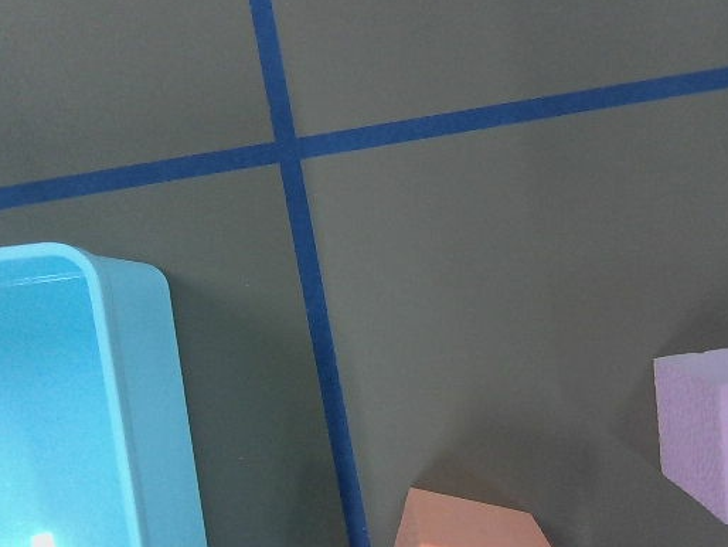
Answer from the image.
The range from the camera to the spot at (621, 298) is 318mm.
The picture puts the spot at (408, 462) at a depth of 323mm.
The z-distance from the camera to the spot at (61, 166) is 315mm.
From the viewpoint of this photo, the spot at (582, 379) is 320mm away.
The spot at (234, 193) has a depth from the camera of 316mm.
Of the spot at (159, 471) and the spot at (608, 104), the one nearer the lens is the spot at (159, 471).
